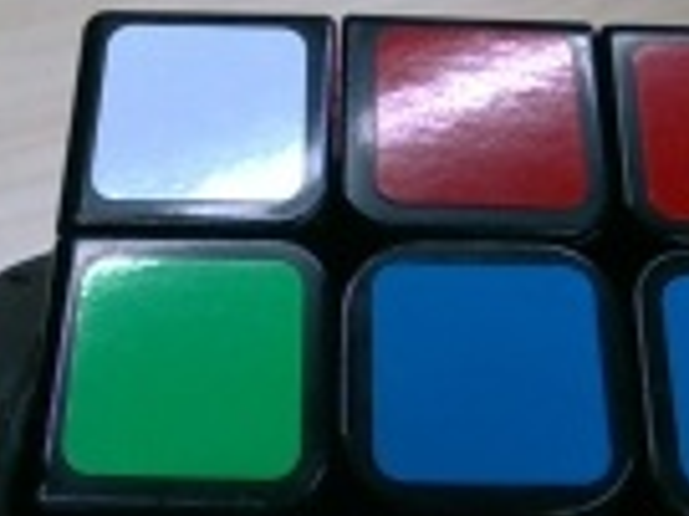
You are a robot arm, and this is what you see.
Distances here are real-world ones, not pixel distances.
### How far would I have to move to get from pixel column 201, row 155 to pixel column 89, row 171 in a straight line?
0.9 centimeters

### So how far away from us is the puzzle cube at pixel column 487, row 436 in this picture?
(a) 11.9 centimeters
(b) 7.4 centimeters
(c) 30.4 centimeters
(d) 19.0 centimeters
b

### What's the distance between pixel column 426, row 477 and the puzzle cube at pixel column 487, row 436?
0.5 centimeters

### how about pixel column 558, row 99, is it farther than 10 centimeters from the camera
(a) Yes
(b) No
b

